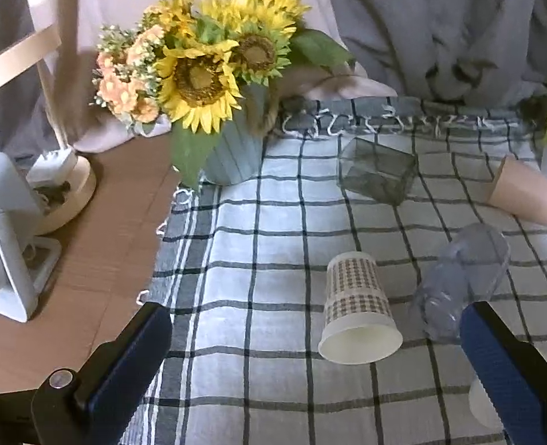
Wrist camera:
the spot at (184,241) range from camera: 441 mm.
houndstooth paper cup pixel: (357,308)
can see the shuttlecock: NO.
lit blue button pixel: Not visible.
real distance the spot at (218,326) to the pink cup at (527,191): 406 mm.
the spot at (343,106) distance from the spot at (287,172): 167 mm.
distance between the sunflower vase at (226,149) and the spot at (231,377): 282 mm.
